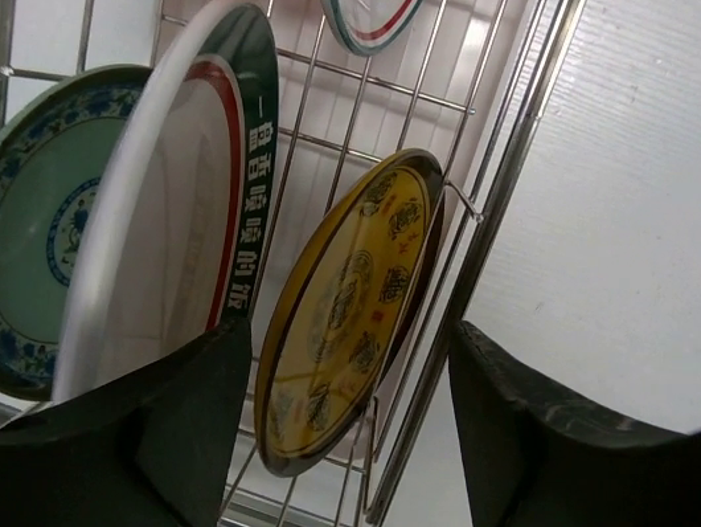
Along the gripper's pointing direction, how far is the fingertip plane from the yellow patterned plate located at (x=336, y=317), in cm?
About 5.1 centimeters.

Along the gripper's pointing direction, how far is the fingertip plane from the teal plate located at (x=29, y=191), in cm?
About 6.3 centimeters.

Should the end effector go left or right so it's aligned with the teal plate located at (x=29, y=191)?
Left.

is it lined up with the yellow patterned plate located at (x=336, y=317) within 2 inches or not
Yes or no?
No.

